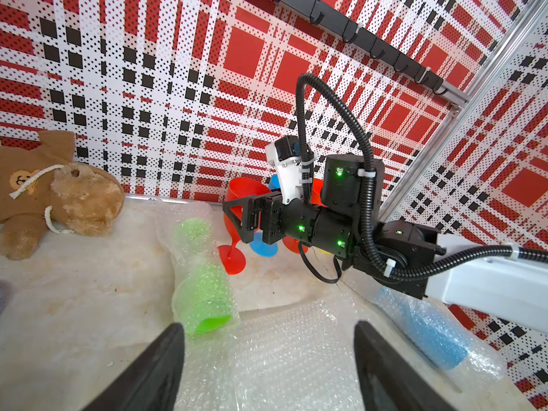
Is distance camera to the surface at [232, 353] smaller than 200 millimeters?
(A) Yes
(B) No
B

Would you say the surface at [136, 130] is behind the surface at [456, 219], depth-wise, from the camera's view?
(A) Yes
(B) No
B

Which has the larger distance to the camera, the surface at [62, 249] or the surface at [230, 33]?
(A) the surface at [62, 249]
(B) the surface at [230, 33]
B

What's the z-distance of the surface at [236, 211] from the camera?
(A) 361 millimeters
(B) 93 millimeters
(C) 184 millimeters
A

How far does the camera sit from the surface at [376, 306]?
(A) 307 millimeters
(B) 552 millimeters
B

